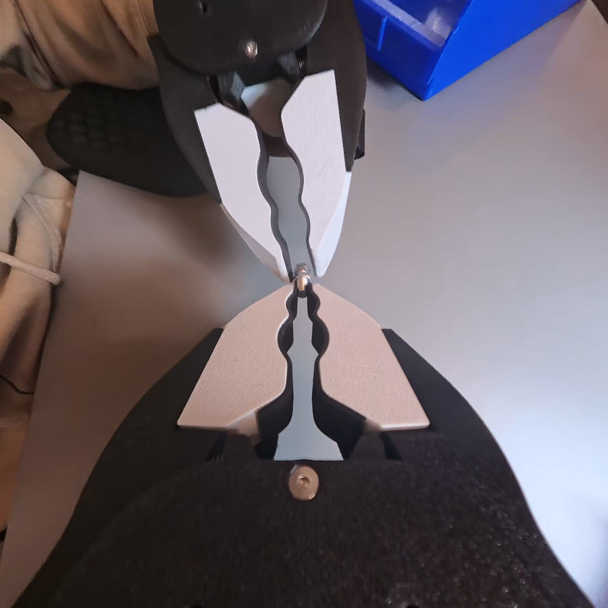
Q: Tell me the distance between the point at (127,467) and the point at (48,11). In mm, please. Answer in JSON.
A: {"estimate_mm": 345}
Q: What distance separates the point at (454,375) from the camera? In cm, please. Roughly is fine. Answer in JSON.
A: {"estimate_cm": 18}
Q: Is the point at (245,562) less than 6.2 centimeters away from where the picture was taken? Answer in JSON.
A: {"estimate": true}
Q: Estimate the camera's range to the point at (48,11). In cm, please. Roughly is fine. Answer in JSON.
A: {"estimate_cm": 20}
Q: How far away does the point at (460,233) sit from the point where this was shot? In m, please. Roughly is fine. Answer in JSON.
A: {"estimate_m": 0.21}
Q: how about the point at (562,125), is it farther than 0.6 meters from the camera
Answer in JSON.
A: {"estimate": false}
